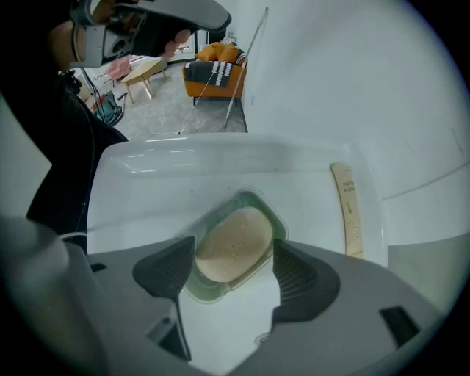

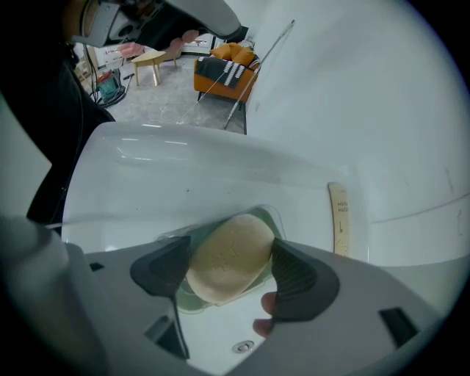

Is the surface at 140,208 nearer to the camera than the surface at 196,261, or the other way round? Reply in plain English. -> The closer one is the surface at 196,261.
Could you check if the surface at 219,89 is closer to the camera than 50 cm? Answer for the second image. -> nope
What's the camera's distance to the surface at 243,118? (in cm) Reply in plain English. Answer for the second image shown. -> Approximately 128.1 cm.
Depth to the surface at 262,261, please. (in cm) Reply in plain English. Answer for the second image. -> Roughly 7.9 cm from the viewpoint.
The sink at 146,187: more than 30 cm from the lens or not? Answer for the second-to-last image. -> nope
